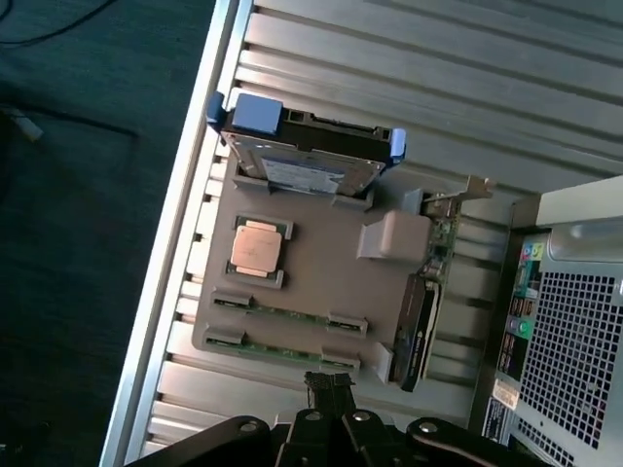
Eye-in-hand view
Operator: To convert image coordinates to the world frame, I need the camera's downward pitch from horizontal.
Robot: 86 degrees
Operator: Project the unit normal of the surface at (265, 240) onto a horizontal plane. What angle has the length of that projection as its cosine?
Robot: 89 degrees
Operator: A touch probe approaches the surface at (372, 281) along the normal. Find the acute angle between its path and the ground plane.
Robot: 89 degrees
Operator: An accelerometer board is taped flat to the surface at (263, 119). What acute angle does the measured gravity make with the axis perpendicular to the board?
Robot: 3 degrees
